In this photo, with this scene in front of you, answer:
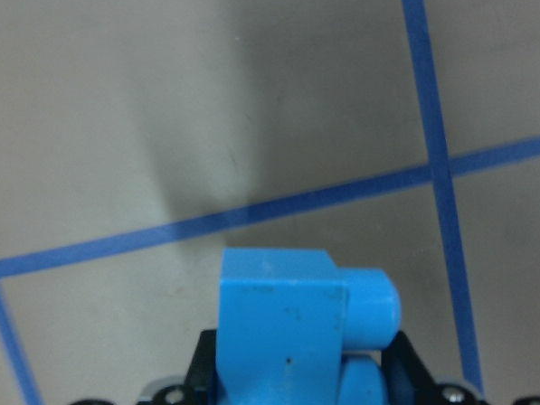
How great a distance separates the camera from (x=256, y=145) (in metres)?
0.205

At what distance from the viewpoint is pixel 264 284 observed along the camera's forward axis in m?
0.117

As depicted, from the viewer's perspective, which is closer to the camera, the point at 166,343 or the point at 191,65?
the point at 191,65

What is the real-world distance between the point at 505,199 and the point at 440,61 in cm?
7.6

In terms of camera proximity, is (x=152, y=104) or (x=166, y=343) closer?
(x=152, y=104)

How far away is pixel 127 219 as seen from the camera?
212mm

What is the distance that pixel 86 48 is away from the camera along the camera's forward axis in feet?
0.643

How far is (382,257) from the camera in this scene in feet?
0.707

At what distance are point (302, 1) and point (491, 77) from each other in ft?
0.318

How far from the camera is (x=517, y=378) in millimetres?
229

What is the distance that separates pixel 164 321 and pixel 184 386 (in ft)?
0.384

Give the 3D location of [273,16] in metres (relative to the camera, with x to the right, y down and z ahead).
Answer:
(0.002, -0.086, 0.193)

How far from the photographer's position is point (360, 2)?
0.192m

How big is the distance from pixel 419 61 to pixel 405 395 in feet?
0.492

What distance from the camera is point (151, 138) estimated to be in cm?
20.4

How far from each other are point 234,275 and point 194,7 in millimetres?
134

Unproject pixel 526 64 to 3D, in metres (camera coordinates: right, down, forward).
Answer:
(0.123, -0.066, 0.198)

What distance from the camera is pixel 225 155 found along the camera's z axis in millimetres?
206

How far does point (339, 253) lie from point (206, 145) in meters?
0.087

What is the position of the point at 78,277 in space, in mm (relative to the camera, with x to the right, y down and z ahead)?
(-99, 39, 217)

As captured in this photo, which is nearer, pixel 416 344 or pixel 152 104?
pixel 152 104
